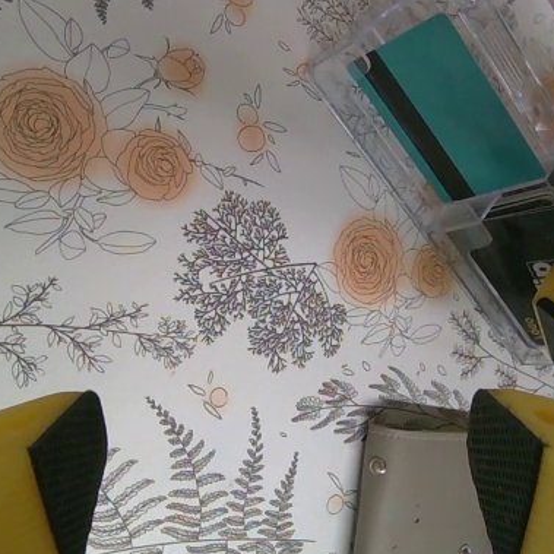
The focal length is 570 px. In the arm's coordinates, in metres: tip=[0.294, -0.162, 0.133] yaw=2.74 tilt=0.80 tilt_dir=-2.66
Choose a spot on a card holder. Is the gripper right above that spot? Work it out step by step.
Card holder: at (418, 500)
Going straight down, the gripper lands at: (94, 354)
Gap right in the image ~ 0.132 m
Gap up in the image ~ -0.069 m
Image right, in the arm's axes = (cos(yaw), sin(yaw)) = (cos(2.74), sin(2.74)) = (-0.920, 0.391)
Image up, in the arm's axes = (-sin(yaw), cos(yaw)) = (-0.391, -0.920)
Move = gap right * image right + gap up * image up = 0.132 * (-0.920, 0.391) + (-0.069) * (-0.391, -0.920) = (-0.094, 0.115) m
Goal = tip + move = (0.294, -0.162) + (-0.094, 0.115) = (0.200, -0.047) m
Distance to move = sqrt((-0.094)**2 + 0.115**2) = 0.149 m
Lined up (within 0.02 m)? 0.149 >= 0.02, so no
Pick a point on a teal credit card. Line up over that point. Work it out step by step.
Teal credit card: at (469, 155)
Going straight down, the gripper lands at: (94, 354)
Gap right in the image ~ 0.145 m
Gap up in the image ~ 0.077 m
Image right, in the arm's axes = (cos(yaw), sin(yaw)) = (cos(2.74), sin(2.74)) = (-0.920, 0.391)
Image up, in the arm's axes = (-sin(yaw), cos(yaw)) = (-0.391, -0.920)
Move = gap right * image right + gap up * image up = 0.145 * (-0.920, 0.391) + 0.077 * (-0.391, -0.920) = (-0.164, -0.014) m
Goal = tip + move = (0.294, -0.162) + (-0.164, -0.014) = (0.130, -0.176) m
Distance to move = sqrt((-0.164)**2 + (-0.014)**2) = 0.165 m
Lined up before moving (within 0.02 m)? 0.165 >= 0.02, so no
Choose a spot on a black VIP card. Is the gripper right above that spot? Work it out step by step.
Black VIP card: at (531, 240)
Going straight down, the gripper lands at: (94, 354)
Gap right in the image ~ 0.185 m
Gap up in the image ~ 0.042 m
Image right, in the arm's axes = (cos(yaw), sin(yaw)) = (cos(2.74), sin(2.74)) = (-0.920, 0.391)
Image up, in the arm's axes = (-sin(yaw), cos(yaw)) = (-0.391, -0.920)
Move = gap right * image right + gap up * image up = 0.185 * (-0.920, 0.391) + 0.042 * (-0.391, -0.920) = (-0.187, 0.034) m
Goal = tip + move = (0.294, -0.162) + (-0.187, 0.034) = (0.107, -0.128) m
Distance to move = sqrt((-0.187)**2 + 0.034**2) = 0.190 m
Lined up (within 0.02 m)? 0.190 >= 0.02, so no
